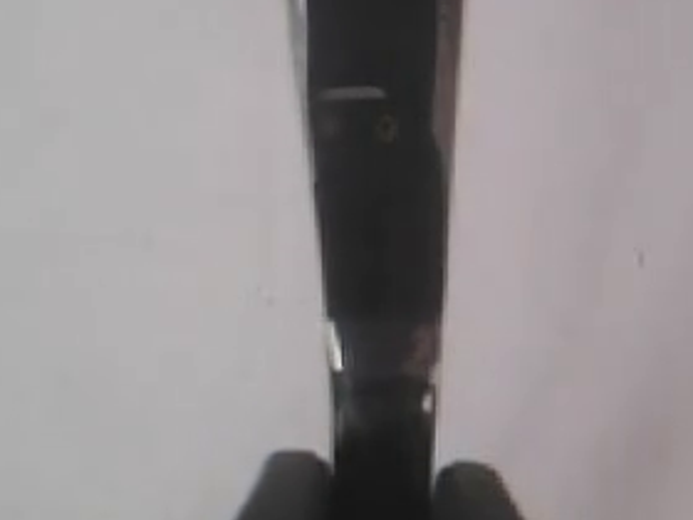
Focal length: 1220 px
Tell me how far into the scene pixel x=73, y=437 sits, measured from the camera. (Unit: centimeters)
20.1 cm.
In three-dimensional space, how far apart are pixel x=525, y=419 and pixel x=236, y=125? (Unit: centimeters)
6.9 cm.
Depth to pixel x=211, y=179, please. (Unit: centimeters)
20.0 cm.
